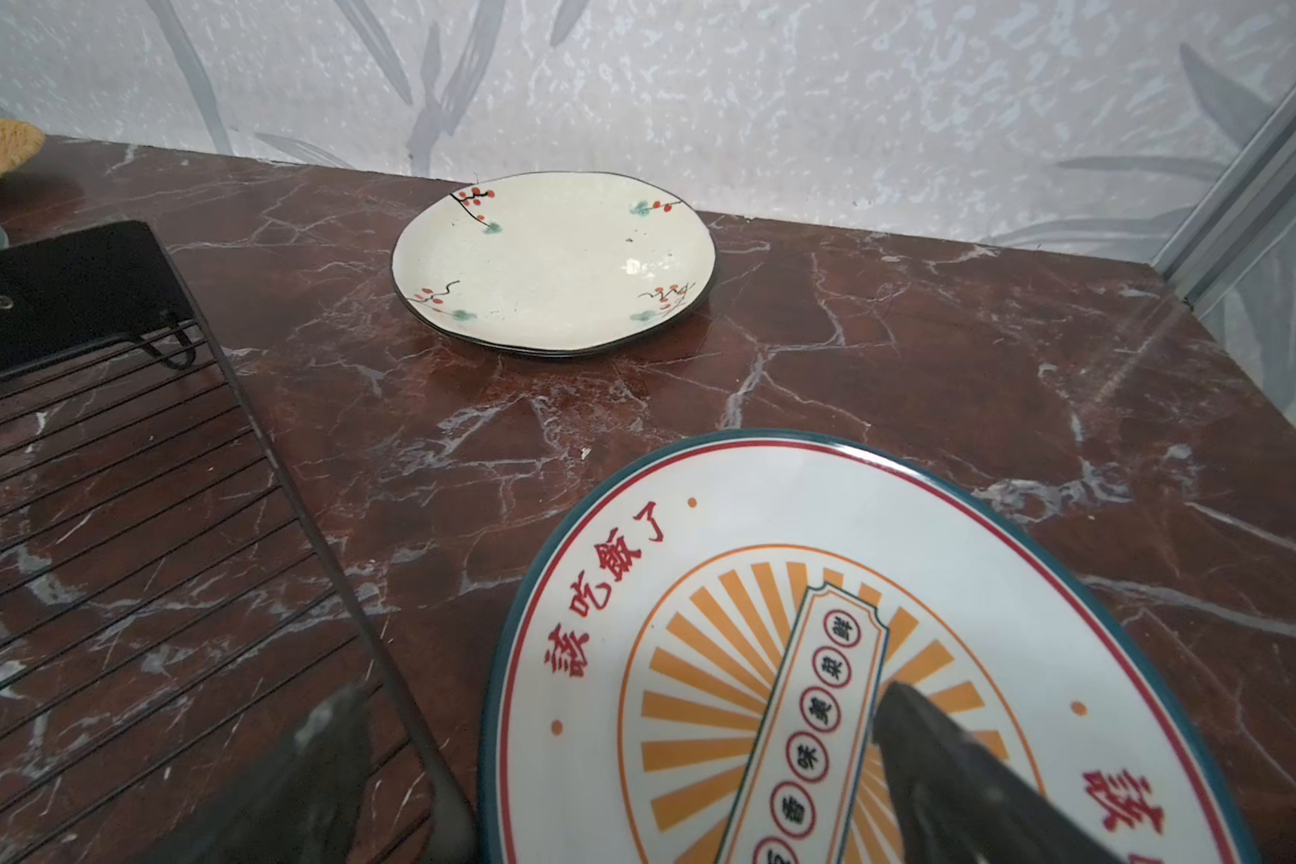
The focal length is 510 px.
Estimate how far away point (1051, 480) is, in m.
0.232
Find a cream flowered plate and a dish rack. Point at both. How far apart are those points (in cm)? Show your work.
Cream flowered plate: at (542, 263), depth ≈ 32.8 cm
Dish rack: at (141, 621), depth ≈ 18.3 cm
Difference across the image ≈ 20.2 cm
Depth difference = 32.8 − 18.3 = 14.5 cm
Total distance = √(difference across the image² + depth difference²) = √(20.2² + 14.5²) = 24.9 cm
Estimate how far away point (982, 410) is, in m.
0.260
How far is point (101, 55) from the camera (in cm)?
45.9
